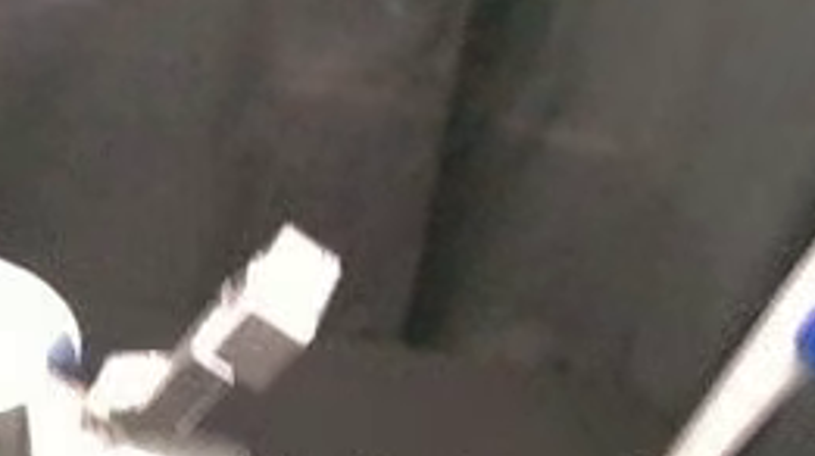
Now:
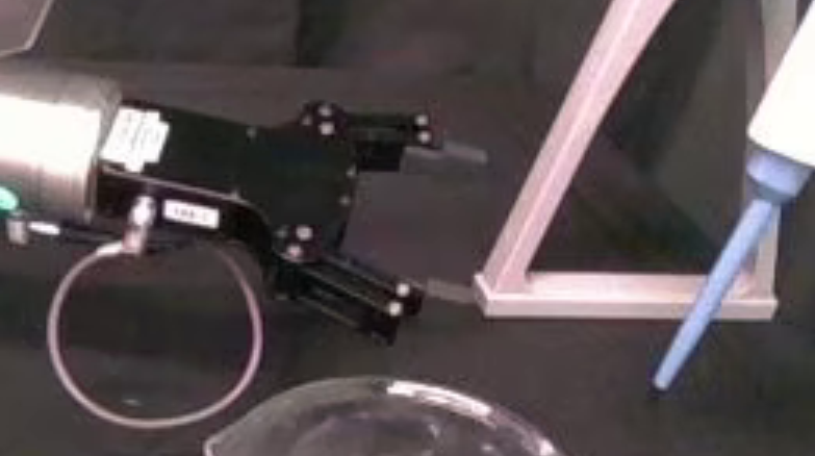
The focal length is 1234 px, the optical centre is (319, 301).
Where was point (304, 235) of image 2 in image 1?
out of view
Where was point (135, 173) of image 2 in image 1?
out of view
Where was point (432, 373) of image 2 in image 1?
out of view
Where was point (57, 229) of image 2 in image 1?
out of view
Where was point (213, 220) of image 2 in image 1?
out of view
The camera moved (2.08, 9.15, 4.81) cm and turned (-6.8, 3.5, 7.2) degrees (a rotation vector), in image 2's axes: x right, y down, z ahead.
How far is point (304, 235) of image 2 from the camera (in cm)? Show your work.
In image 1: out of view, so can't triangulate
Depth ≈ 45.8 cm
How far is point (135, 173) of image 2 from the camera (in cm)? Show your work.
In image 1: out of view, so can't triangulate
Depth ≈ 46.3 cm
